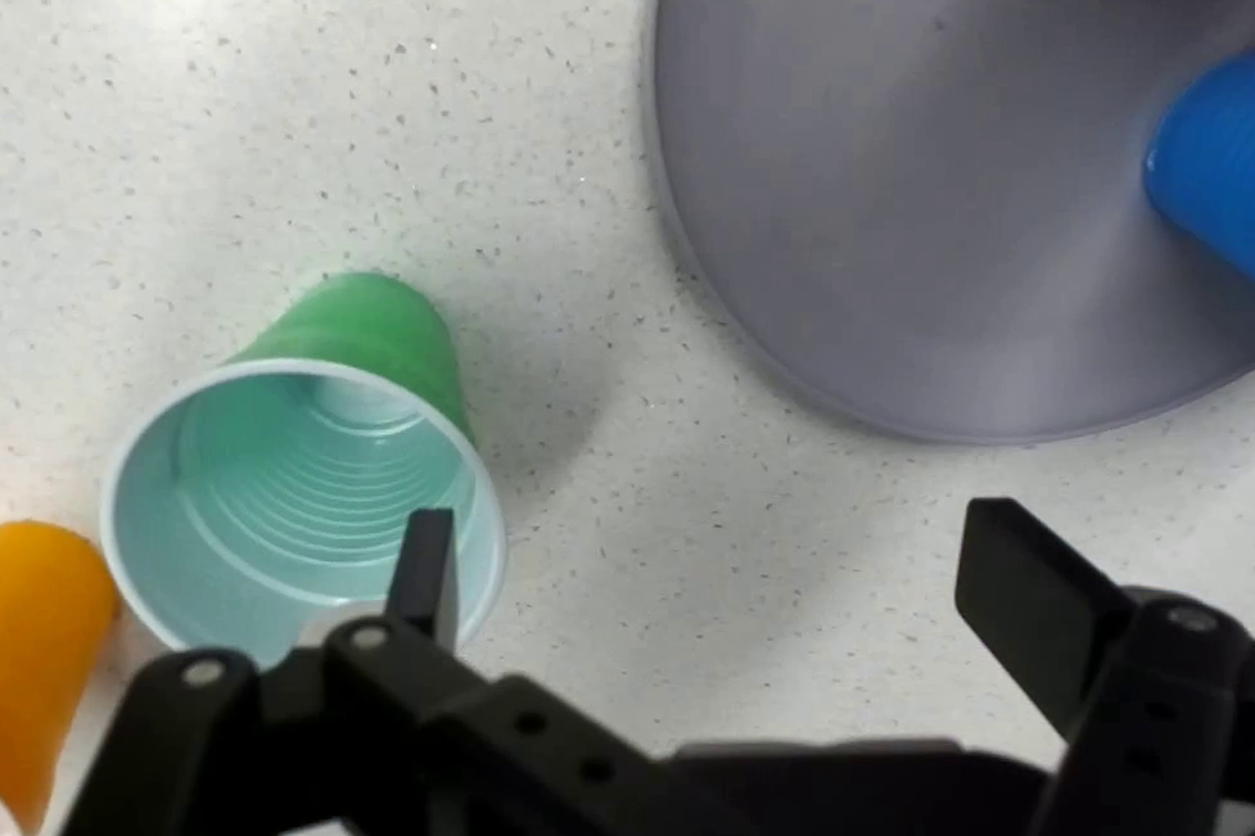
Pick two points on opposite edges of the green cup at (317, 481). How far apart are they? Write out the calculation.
True size ≈ 8.8 cm
Opposite edges: (103, 543), (470, 438)
Size in pixels = sqrt((470 - 103)^2 + (543 - 438)^2) = 382 px
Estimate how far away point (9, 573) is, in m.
0.317
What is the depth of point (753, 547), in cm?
36.6
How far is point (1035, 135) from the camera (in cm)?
29.4
